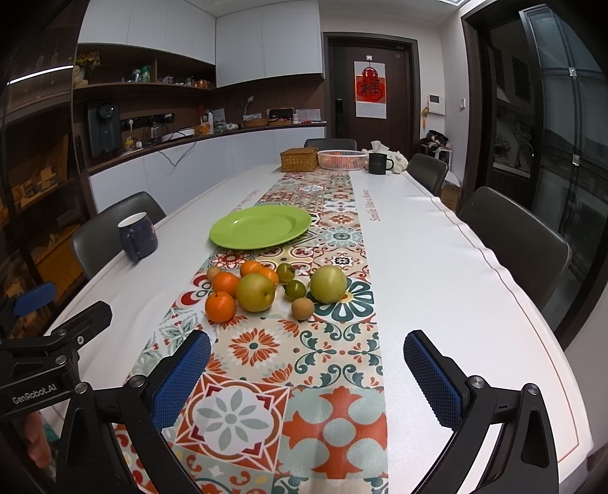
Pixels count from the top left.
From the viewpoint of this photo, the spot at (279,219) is 0.54 m away.
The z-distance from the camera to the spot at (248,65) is 1.54 m.
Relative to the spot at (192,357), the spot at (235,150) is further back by 1.93 m.
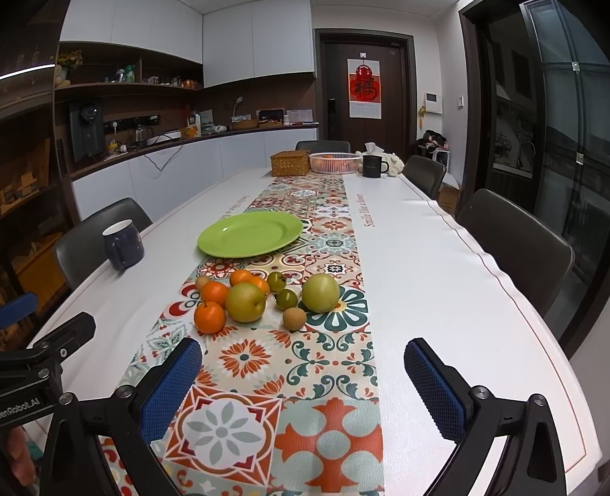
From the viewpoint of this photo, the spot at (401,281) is 0.36 m away.
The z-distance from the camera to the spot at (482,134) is 1.43 m.
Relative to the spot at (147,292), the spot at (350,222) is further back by 0.21 m.
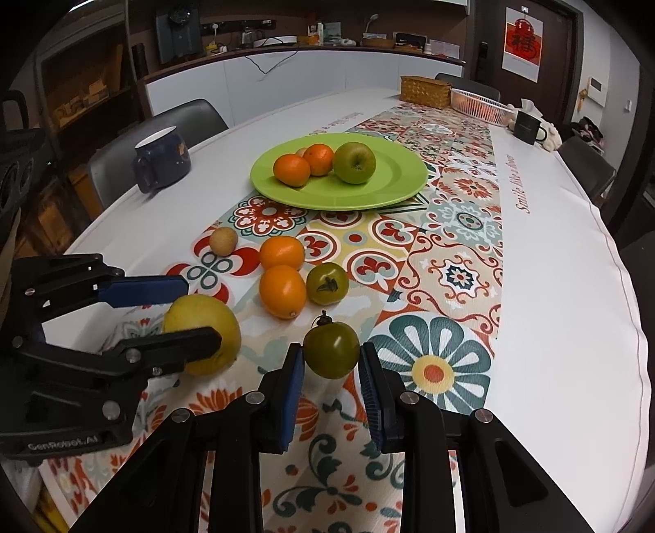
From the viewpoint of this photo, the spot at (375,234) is 0.23 m away.
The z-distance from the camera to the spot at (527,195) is 0.30 m.
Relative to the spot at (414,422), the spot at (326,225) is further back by 0.17 m.
